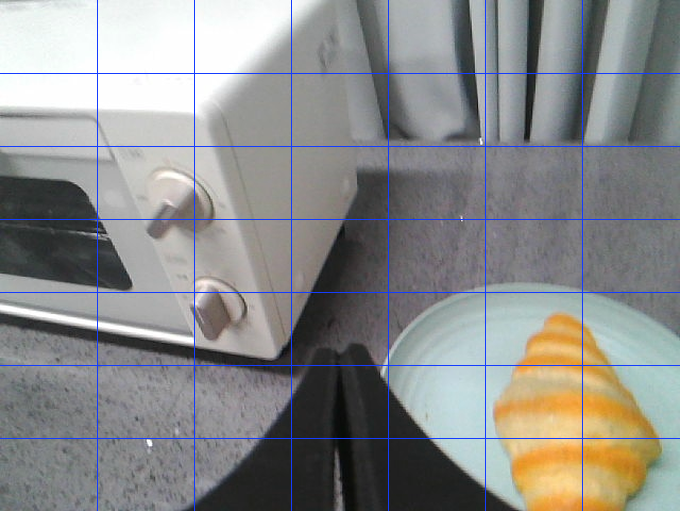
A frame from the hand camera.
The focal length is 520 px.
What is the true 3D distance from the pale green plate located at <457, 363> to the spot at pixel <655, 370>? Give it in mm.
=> 121 millimetres
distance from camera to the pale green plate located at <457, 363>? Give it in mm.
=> 356 millimetres
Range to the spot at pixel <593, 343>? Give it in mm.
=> 328 millimetres
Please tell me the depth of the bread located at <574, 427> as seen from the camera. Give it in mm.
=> 267 millimetres
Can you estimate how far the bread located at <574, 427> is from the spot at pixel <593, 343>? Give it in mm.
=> 79 millimetres
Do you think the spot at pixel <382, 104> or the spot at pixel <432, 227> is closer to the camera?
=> The spot at pixel <432, 227>
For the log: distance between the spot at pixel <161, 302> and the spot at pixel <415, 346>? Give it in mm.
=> 173 millimetres
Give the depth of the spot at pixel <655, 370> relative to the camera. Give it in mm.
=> 328 millimetres
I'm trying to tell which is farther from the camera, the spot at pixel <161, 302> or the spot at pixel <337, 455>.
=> The spot at pixel <161, 302>
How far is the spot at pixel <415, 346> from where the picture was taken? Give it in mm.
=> 354 millimetres
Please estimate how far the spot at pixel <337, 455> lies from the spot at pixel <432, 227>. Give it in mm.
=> 407 millimetres
